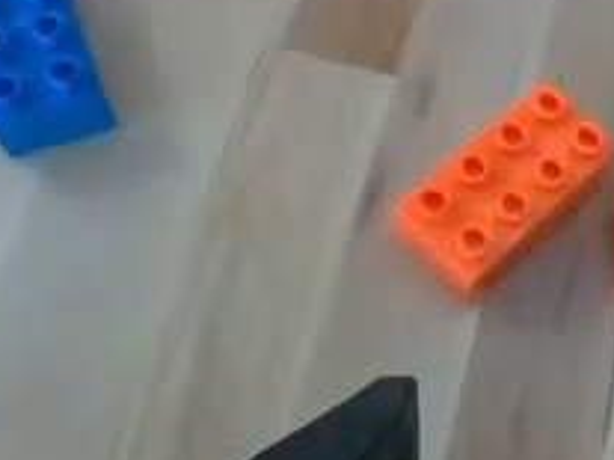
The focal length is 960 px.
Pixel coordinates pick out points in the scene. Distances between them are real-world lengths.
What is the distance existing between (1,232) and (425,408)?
132 mm

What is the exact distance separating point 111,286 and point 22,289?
0.02m

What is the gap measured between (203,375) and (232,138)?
0.245 ft

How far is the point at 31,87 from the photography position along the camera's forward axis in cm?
29.6

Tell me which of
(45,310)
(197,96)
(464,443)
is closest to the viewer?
(464,443)

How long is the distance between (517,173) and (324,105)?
2.73 inches

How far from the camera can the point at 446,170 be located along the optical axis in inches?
10.94

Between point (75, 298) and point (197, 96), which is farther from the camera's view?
point (197, 96)

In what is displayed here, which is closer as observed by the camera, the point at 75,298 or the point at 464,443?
the point at 464,443

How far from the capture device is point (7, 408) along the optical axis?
283 mm

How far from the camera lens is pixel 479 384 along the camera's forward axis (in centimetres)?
27.5

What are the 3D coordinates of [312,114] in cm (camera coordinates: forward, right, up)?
(31.1, 0.3, 3.6)

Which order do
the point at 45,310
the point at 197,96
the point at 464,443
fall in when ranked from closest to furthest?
the point at 464,443
the point at 45,310
the point at 197,96

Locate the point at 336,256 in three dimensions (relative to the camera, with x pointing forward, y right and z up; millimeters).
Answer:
(293, 10, -8)

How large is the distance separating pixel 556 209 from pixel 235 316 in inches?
3.84

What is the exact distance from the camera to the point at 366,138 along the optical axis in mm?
307

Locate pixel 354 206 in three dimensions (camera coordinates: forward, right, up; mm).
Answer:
(298, 15, 7)

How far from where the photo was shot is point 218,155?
308 millimetres

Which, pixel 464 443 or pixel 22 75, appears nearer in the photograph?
pixel 464 443

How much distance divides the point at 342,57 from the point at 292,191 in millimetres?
50

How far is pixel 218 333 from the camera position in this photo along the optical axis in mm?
286

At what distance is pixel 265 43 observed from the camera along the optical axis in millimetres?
322

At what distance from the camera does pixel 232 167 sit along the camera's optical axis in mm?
306
